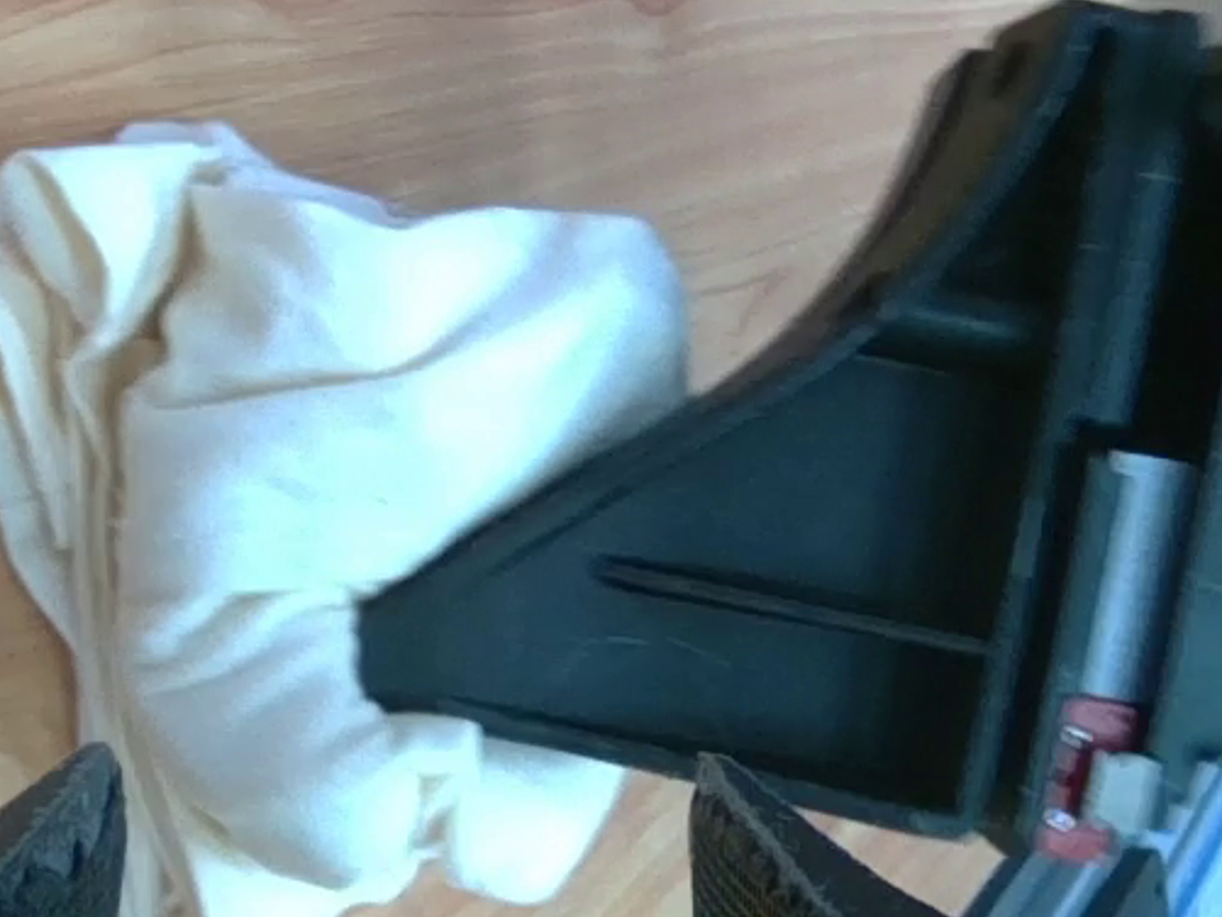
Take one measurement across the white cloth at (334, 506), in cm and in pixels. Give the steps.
Physical span: about 8.9 cm
Opposite edges: (45, 614), (683, 377)
Span in pixels = sqrt((683 - 45)^2 + (614 - 377)^2) = 681 px
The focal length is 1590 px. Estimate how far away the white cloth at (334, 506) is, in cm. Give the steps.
Distance = focal length * physical span / span in pixels = 1590 * 8.9 / 681 = 20.8 cm
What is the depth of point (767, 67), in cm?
35.5
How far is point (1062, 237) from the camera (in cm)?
18.5
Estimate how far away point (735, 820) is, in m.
0.129
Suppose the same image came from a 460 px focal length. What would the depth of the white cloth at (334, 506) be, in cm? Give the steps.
Distance = focal length * physical span / span in pixels = 460 * 8.9 / 681 = 6.0 cm
